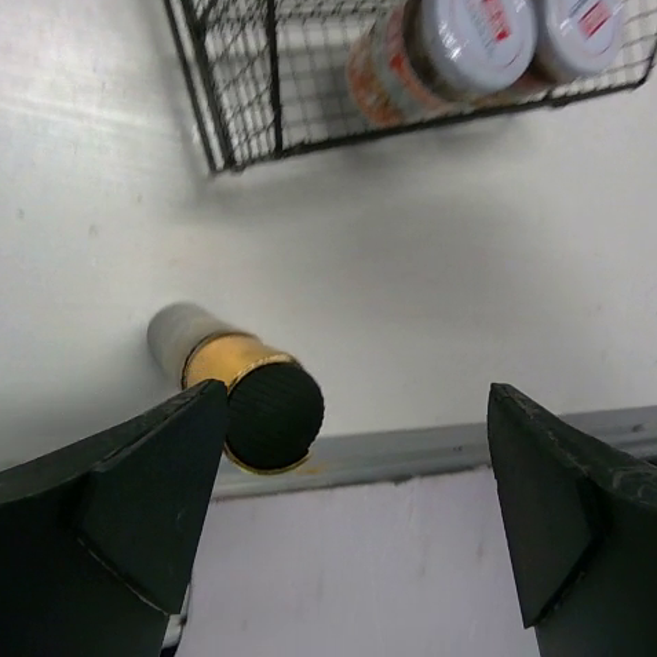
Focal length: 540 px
> Identify whether the lid at (481, 37) is left or right of the gripper in the image.
right
> Along the viewing direction, how far away is the lid at (481, 37) (mm)? No need to be exact.
249 millimeters
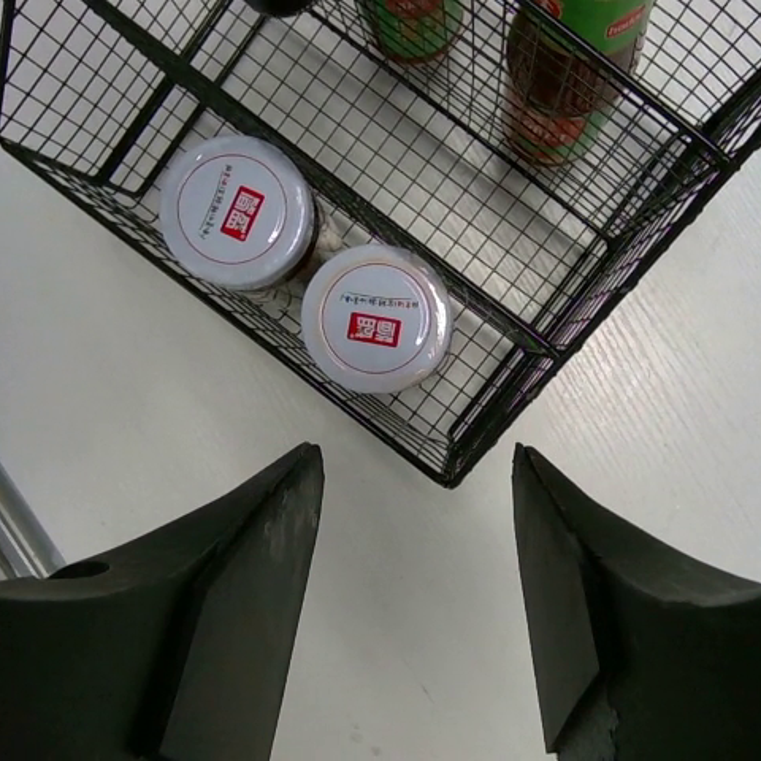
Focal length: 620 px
> Identify whether the basket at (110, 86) is left or right of the gripper in the image.
left
> Along the viewing direction, how far away is the lid at (376, 313) (mm)? No need to be exact.
249 millimeters
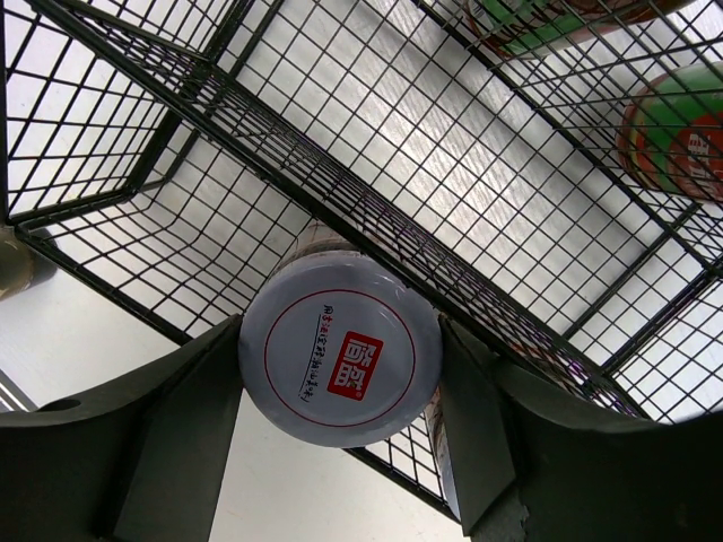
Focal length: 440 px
> Along the viewing direction, how far away is the white-lidded jar at (340, 343) (mm)? No need to be exact.
122 millimeters
